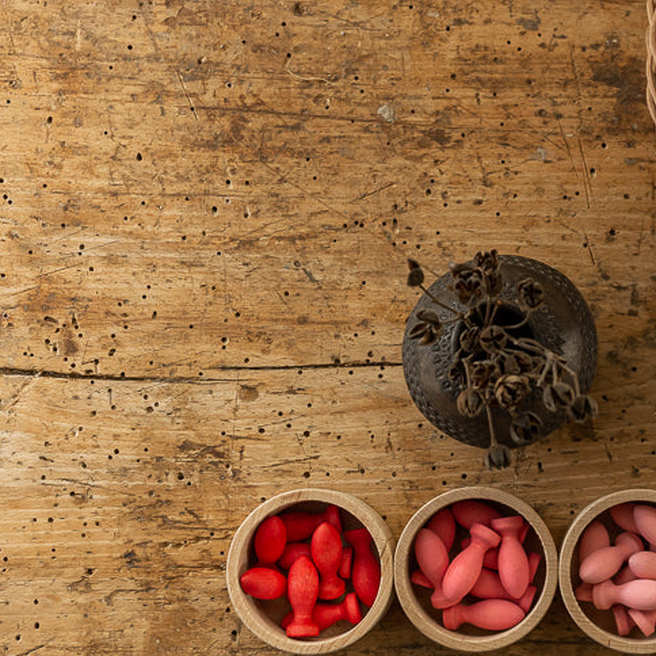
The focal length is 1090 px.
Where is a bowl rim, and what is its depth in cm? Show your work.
Position in the image: (428, 618)
Endpoints: (446, 647), (507, 491)
Size in pixels = sqrt((507 - 446)^2 + (647 - 491)^2) = 168 px
True size ≈ 7.3 cm
Depth = focal length * true size / size in pixels = 1090 * 7.3 / 168 = 47.4 cm
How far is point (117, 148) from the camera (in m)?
0.536
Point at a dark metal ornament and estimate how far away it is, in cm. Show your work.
Position in the image: (542, 327)
Endpoints: (416, 405), (583, 300)
Size in pixels = sqrt((583 - 416)^2 + (405 - 300)^2) = 197 px
True size ≈ 8.7 cm
Depth = focal length * true size / size in pixels = 1090 * 8.7 / 197 = 48.1 cm
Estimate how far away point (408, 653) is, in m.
0.512
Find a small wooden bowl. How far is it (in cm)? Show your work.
Position in the image: (279, 607)
Endpoints: (258, 637), (361, 500)
Size in pixels = sqrt((361 - 258)^2 + (637 - 500)^2) = 171 px
True size ≈ 7.6 cm
Depth = focal length * true size / size in pixels = 1090 * 7.6 / 171 = 48.4 cm
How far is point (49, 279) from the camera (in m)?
0.531
